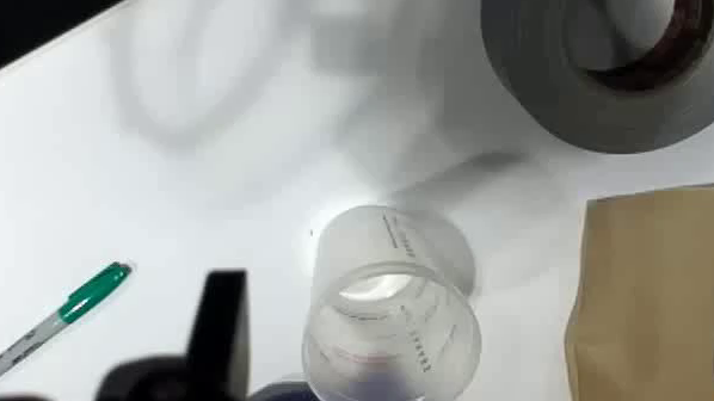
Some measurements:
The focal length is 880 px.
Operator: Based on this photo, what's the distance between the grey tape roll at 533,29 and the spot at 31,388?
(1) 828 mm
(2) 393 mm
(3) 1743 mm
(4) 3670 mm
Robot: 2
Operator: Estimate the distance between the camera and the spot at 184,255.
(1) 274 mm
(2) 549 mm
(3) 137 mm
Robot: 2
Operator: I want to know how far the spot at 688,29 is from the spot at 35,265.
(1) 864 mm
(2) 423 mm
Robot: 2
Operator: Checking: how far is the grey tape roll at 533,29 from my camera right now?
(1) 1096 mm
(2) 741 mm
(3) 339 mm
(4) 501 mm
Robot: 4
